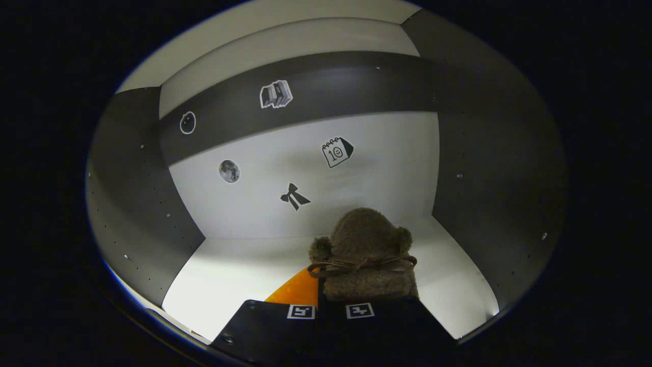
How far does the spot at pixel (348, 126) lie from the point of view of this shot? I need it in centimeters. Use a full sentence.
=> The camera sees the spot at pixel (348, 126) at a depth of 20.5 cm.
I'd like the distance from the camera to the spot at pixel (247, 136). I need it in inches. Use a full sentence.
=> The camera is separated from the spot at pixel (247, 136) by 8.1 in.
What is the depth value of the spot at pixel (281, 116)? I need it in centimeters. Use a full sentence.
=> Measured from the camera, the spot at pixel (281, 116) is 19.8 cm away.
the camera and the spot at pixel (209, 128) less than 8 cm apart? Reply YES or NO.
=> NO.
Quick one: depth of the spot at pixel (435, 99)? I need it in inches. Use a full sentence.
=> The camera is separated from the spot at pixel (435, 99) by 6.8 in.
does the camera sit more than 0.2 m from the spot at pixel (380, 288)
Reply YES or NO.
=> NO.
